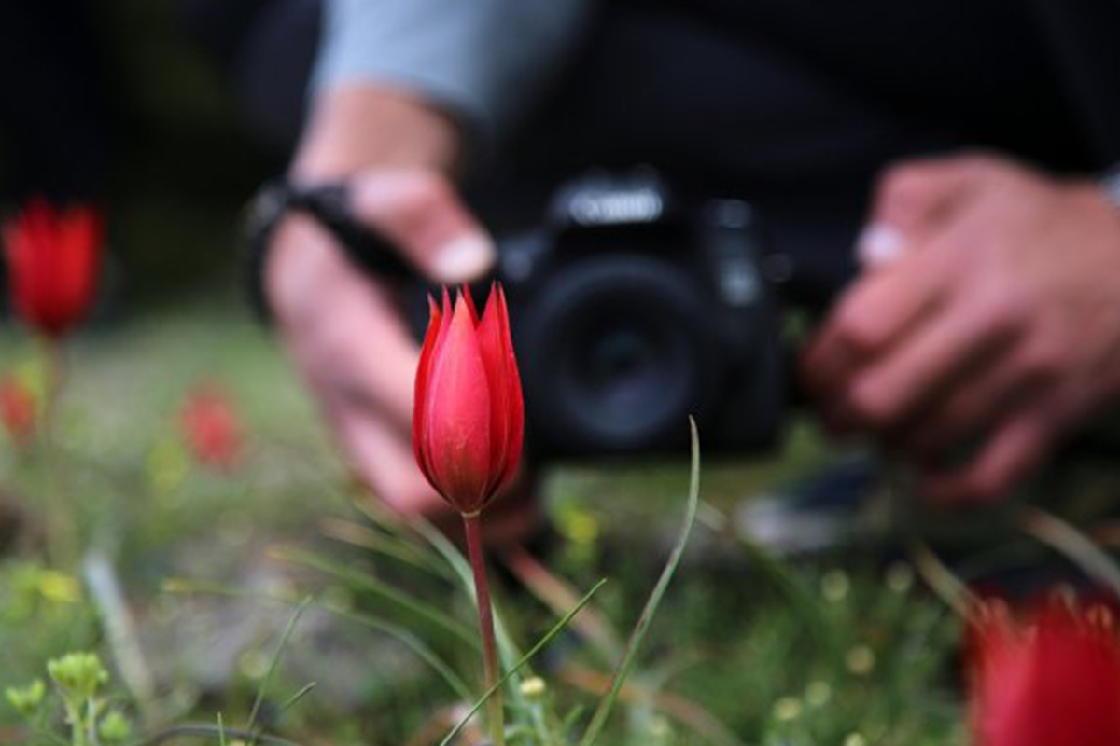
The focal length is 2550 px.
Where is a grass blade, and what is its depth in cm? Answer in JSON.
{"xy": [342, 614], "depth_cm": 63.8}
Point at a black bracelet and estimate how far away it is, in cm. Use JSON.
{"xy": [329, 219], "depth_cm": 86.1}
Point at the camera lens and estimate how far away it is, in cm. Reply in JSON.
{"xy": [616, 356], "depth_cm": 85.3}
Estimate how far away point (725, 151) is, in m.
1.154
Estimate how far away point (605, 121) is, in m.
1.153
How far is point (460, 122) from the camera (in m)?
0.975
